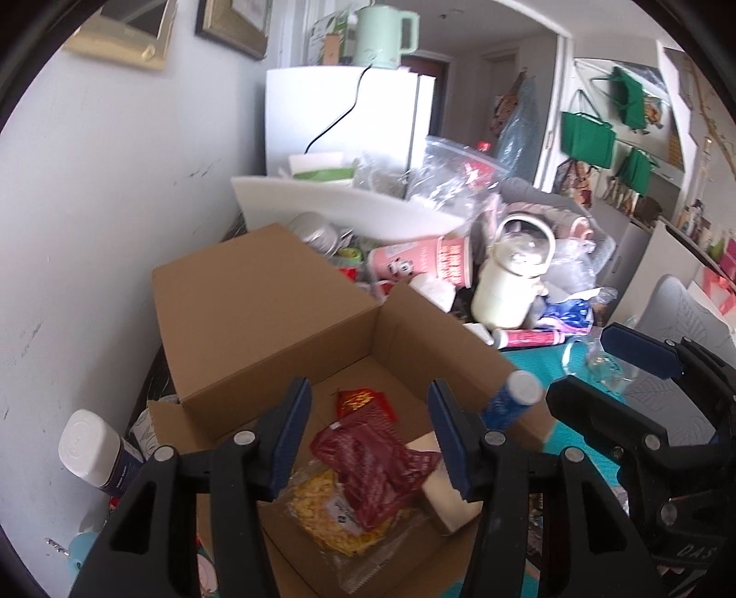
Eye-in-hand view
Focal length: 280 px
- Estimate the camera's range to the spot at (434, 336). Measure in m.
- Approximately 0.278 m.
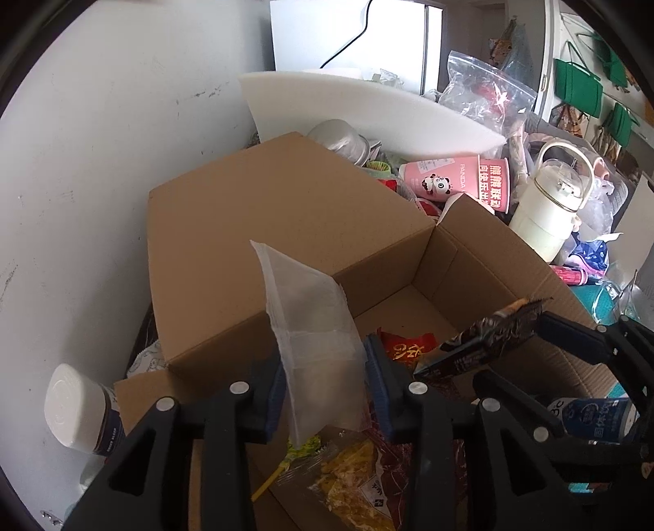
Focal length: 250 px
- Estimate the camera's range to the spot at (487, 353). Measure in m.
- Approximately 0.115 m.
